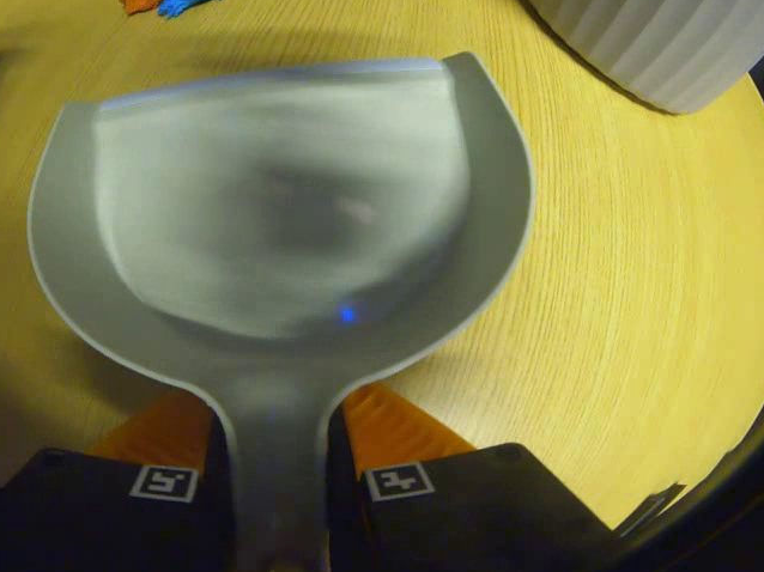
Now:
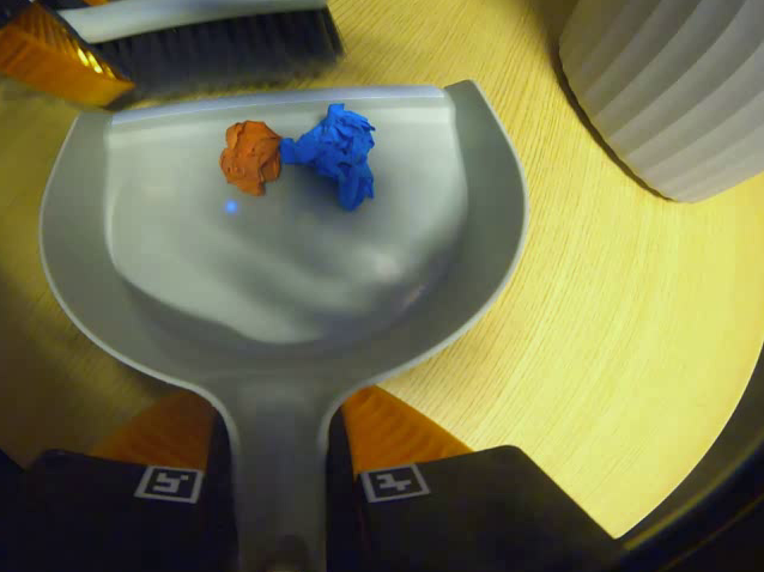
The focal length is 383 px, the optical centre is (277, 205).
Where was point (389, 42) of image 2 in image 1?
[365, 28]
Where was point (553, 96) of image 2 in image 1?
[542, 43]
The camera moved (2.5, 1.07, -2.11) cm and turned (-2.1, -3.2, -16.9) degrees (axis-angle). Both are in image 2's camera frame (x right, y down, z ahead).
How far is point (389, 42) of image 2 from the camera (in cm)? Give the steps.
In image 1: (365, 28)
Lens distortion: too large to triangulate
Estimated depth ≈ 19.9 cm
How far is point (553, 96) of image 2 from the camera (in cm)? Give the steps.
In image 1: (542, 43)
Lens distortion: too large to triangulate
Estimated depth ≈ 17.7 cm
